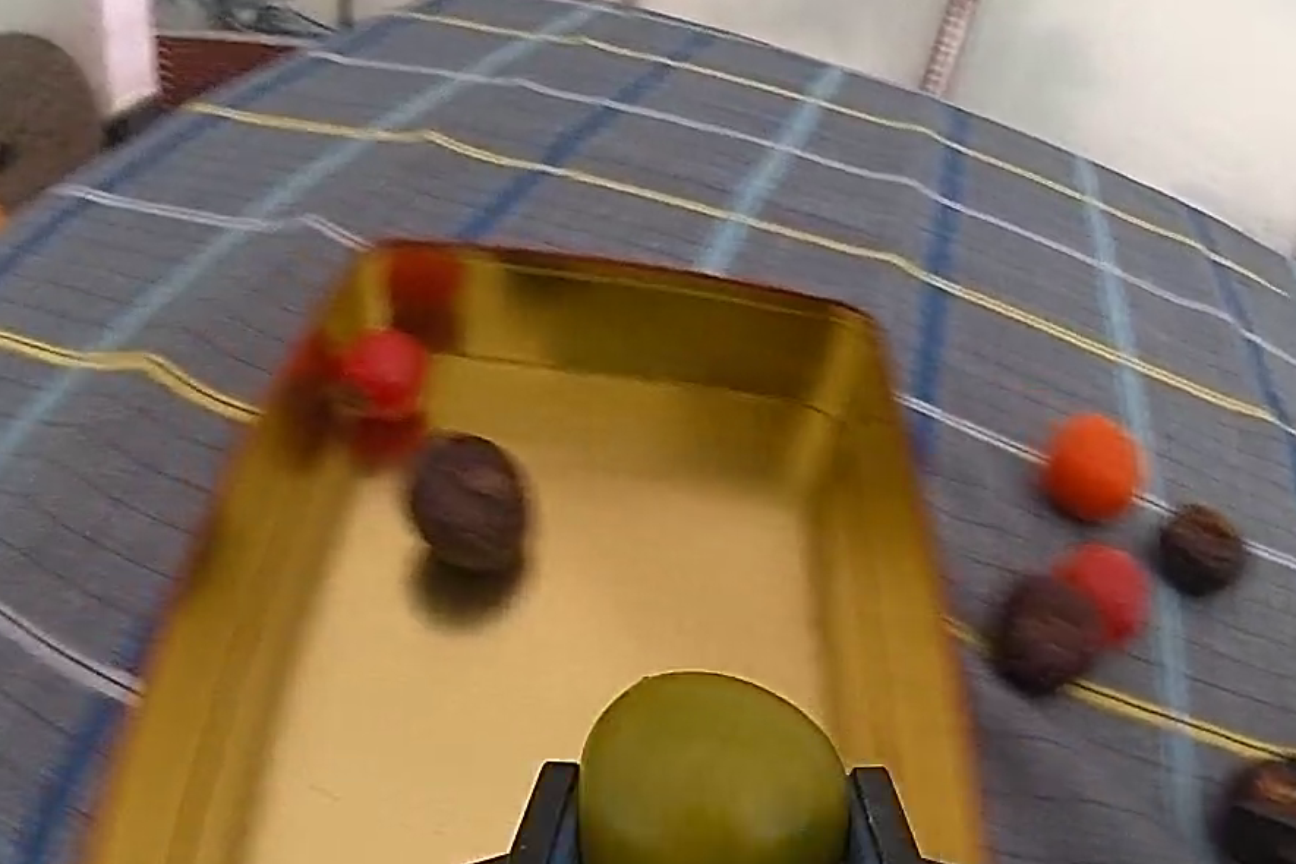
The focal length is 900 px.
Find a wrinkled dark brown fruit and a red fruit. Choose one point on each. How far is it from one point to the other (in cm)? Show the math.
Wrinkled dark brown fruit: at (466, 498), depth: about 23.7 cm
Red fruit: at (1100, 571), depth: about 26.8 cm
Gap in the image plane: about 19.1 cm
Depth gap = 26.8 - 23.7 = 3.1 cm
Total distance = sqrt(gap in the image plane^2 + depth gap^2) = sqrt(19.1^2 + 3.1^2) = 19.3 cm
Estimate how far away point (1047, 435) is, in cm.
35.3
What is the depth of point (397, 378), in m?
0.269
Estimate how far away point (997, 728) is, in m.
0.246
